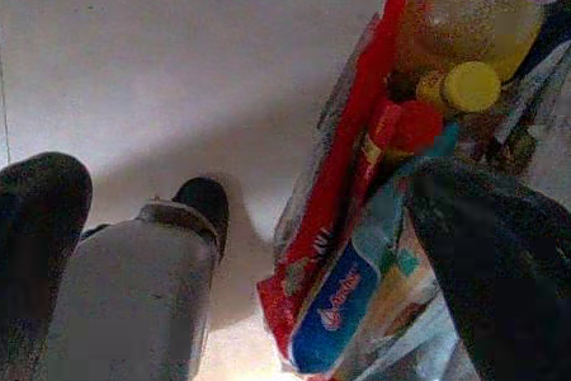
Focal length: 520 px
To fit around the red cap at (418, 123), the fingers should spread 20 mm.
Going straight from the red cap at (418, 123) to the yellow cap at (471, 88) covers 29 mm.
